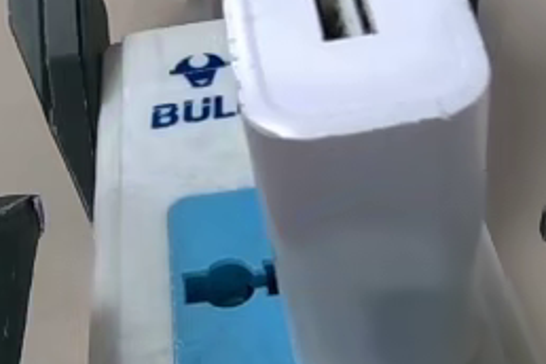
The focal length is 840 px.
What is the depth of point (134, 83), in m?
0.141
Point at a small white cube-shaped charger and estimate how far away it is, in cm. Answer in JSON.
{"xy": [358, 159], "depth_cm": 7.3}
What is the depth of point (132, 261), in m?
0.115
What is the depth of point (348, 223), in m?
0.078
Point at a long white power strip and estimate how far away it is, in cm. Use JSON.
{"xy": [197, 329], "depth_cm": 10.5}
